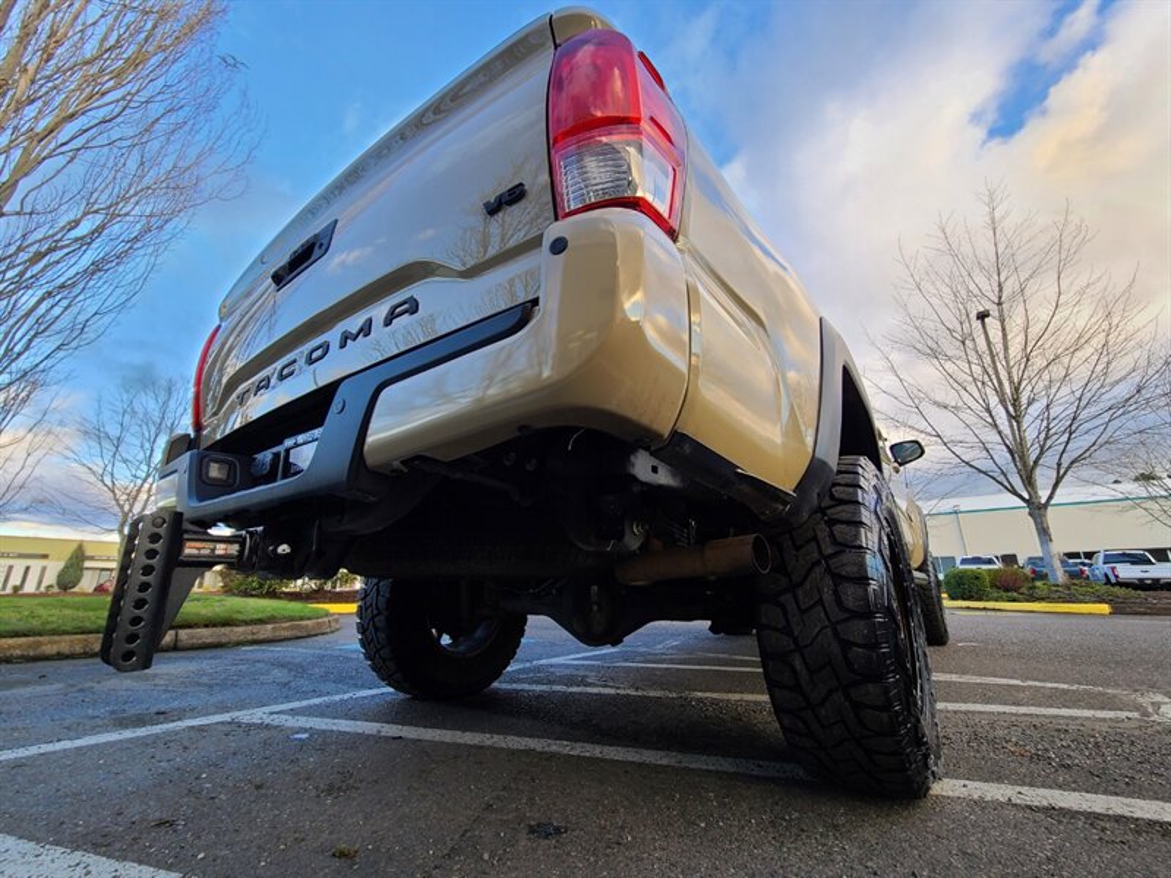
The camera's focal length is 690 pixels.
(1) Estimate the physical length of the black off-road tire @ <851, 644> from the picture.
A: 0.8m B: 0.4m
Solution: A: 0.8m
